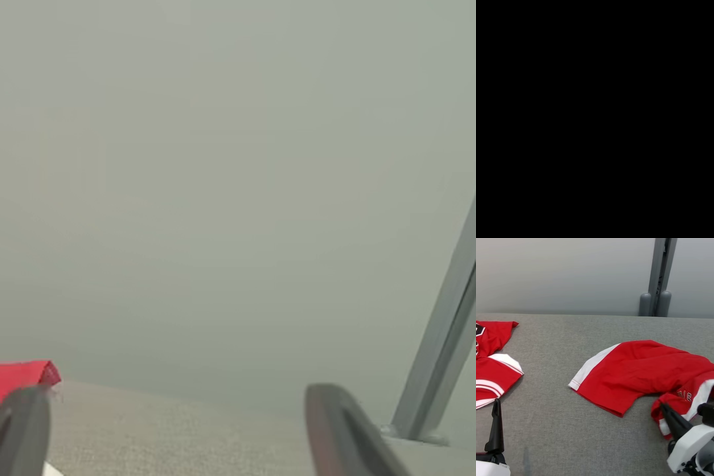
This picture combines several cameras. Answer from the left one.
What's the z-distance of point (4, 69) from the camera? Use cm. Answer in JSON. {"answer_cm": 66.3}
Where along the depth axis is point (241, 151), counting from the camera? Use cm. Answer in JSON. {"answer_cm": 70.8}
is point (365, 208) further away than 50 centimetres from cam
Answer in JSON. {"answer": true}
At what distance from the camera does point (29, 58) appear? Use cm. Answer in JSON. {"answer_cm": 66.4}
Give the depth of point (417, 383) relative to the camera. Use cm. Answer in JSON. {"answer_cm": 80.3}
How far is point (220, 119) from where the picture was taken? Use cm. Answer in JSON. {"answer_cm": 69.8}
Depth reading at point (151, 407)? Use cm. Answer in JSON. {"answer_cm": 45.3}
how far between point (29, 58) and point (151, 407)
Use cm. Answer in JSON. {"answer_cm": 39.6}
